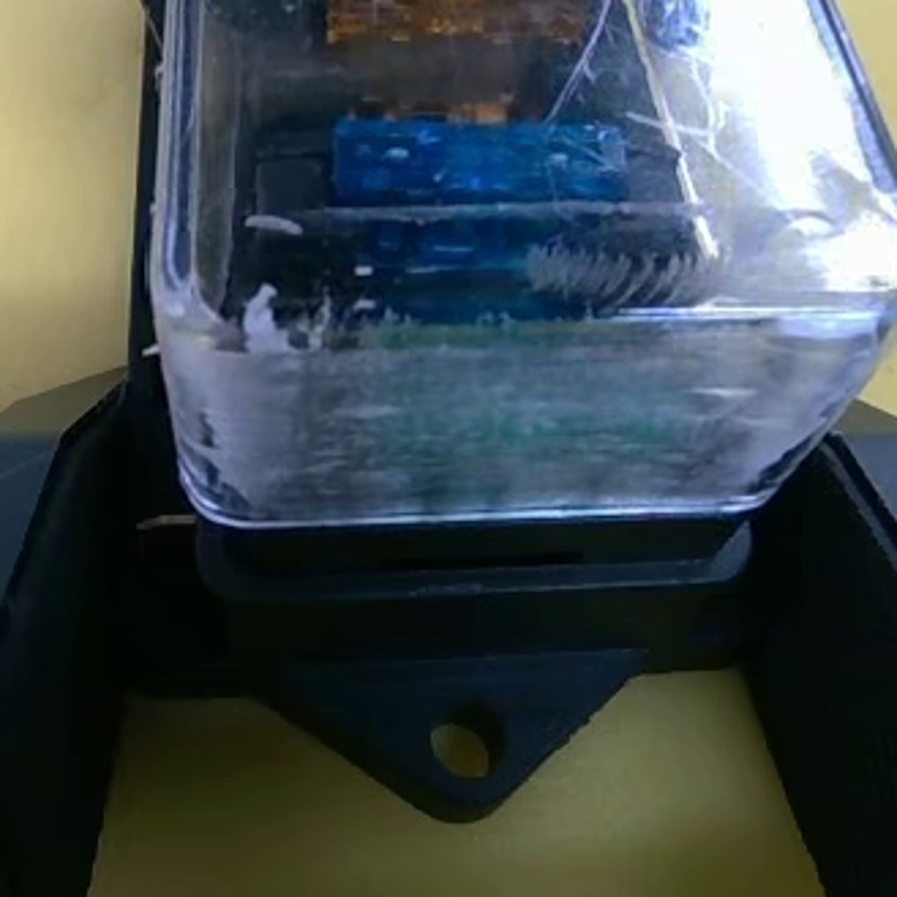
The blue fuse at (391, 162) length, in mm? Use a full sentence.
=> The physical length of the blue fuse at (391, 162) comes to roughly 17 millimetres.
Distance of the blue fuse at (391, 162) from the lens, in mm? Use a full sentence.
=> The distance between the lens and the blue fuse at (391, 162) is 63 millimetres.
